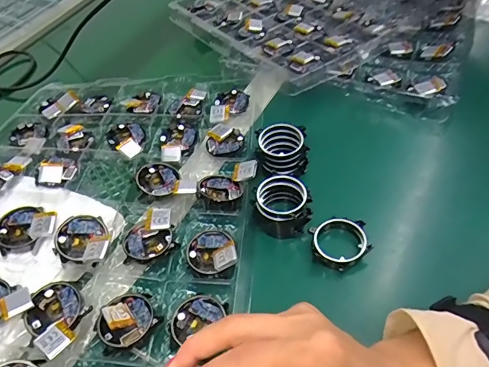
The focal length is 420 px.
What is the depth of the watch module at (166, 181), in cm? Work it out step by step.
Edge pixels: (137, 185), (196, 180)
True span ≈ 5.9 cm
Span in the image = √((196 − 137)² + (185 − 180)²) = 59 px
Depth = focal length × true span / span in the image = 420 × 5.9 / 59 = 42.0 cm
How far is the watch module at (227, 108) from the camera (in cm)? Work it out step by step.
Edge pixels: (210, 110), (249, 98)
True span ≈ 5.0 cm
Span in the image = √((249 − 210)² + (110 − 98)²) = 41 px
Depth = focal length × true span / span in the image = 420 × 5.0 / 41 = 51.2 cm
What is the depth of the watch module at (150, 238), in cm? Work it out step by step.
Edge pixels: (122, 244), (179, 244)
True span ≈ 5.2 cm
Span in the image = 179 − 122 = 57 px
Depth = focal length × true span / span in the image = 420 × 5.2 / 57 = 38.3 cm
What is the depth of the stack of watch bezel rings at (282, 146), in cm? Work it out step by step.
Edge pixels: (282, 122), (282, 174)
True span ≈ 5.3 cm
Span in the image = 174 − 122 = 52 px
Depth = focal length × true span / span in the image = 420 × 5.3 / 52 = 42.8 cm
